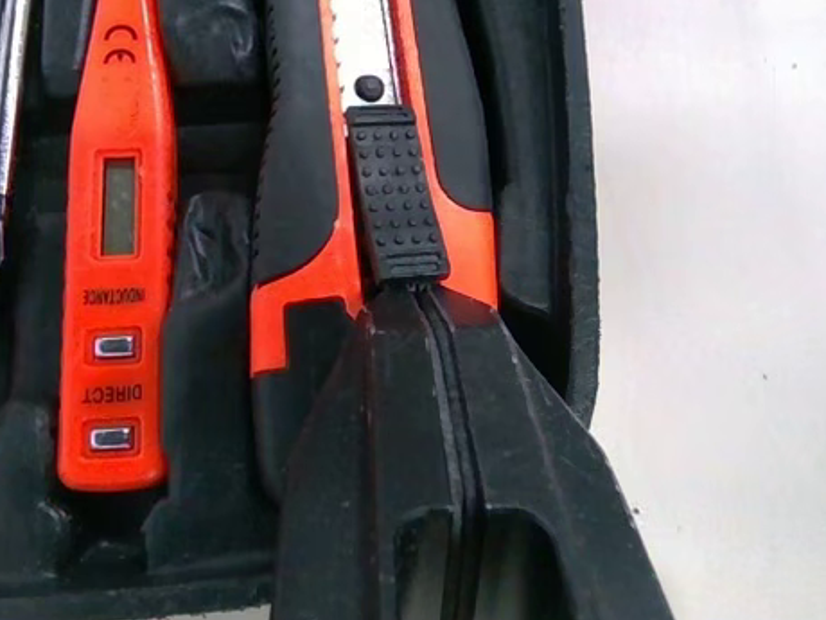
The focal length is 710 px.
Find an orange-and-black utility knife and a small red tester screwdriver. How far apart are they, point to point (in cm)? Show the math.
Orange-and-black utility knife: pixel (374, 169), depth ≈ 10.9 cm
Small red tester screwdriver: pixel (123, 153), depth ≈ 11.5 cm
Difference in the image plane ≈ 4.1 cm
Depth difference = 11.5 - 10.9 = 0.6 cm
Straight-line distance = √(difference in the image plane² + depth difference²) = √(4.1² + 0.6²) = 4.1 cm
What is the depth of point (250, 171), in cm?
12.4
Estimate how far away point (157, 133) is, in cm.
11.6
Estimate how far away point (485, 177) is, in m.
0.11
